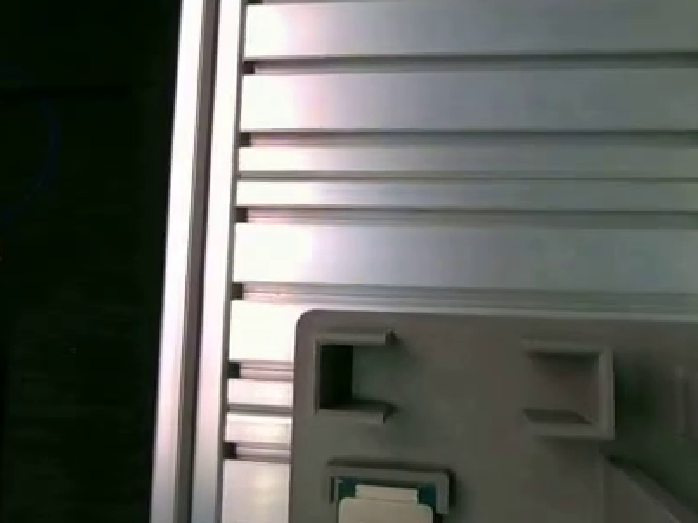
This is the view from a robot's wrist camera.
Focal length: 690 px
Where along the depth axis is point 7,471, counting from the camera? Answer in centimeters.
It's 121.4 cm away.
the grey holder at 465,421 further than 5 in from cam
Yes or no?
Yes.
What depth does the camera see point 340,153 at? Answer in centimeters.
Depth: 34.3 cm.
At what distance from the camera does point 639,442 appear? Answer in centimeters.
32.7 cm or so.
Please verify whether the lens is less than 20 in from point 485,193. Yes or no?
Yes.
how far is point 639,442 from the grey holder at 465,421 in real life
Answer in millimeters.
I get 81 mm.
